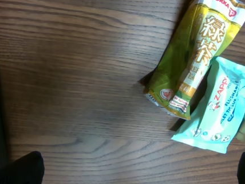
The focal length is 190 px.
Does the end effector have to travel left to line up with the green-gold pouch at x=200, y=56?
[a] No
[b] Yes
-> [a]
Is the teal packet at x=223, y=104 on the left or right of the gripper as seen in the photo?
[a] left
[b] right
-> [b]
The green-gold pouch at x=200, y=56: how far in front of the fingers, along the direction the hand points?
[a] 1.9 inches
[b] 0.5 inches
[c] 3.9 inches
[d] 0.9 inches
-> [c]
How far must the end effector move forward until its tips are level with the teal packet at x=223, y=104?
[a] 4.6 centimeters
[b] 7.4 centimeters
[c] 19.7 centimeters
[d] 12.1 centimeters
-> [d]
